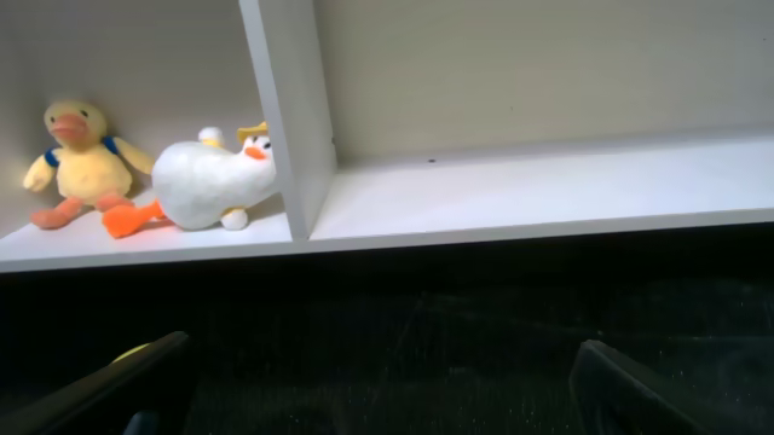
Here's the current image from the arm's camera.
Would the yellow plush duck at pixel (x=92, y=174) survive a crop that discards everything to the right of the gripper?
Options: yes | no
Answer: yes
If the arm must approach the white plush duck at pixel (x=213, y=181) from the side without crossing over the yellow plush duck at pixel (x=92, y=174) in the image, should it come from the right or left?
Options: right | left
Answer: right
